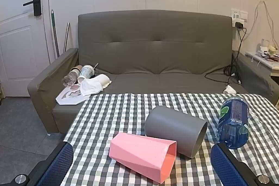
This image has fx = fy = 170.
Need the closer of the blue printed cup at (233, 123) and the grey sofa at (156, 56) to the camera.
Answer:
The blue printed cup.
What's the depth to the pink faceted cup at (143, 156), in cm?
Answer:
22.3 cm.
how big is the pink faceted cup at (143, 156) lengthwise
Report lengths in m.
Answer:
0.106 m.
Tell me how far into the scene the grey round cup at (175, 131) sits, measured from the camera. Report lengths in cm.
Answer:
26.5 cm.
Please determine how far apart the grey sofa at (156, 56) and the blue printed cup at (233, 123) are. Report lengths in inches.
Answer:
37.2 in.
